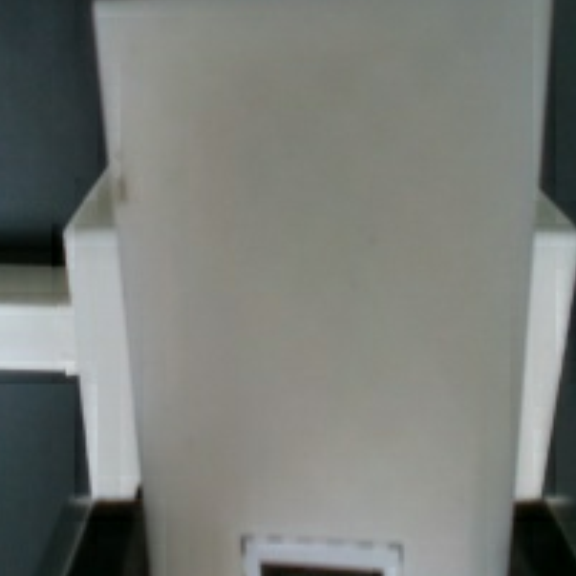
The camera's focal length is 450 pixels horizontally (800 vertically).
[INFO] more remote of the surface at (75, 199) and the surface at (296, 319): the surface at (75, 199)
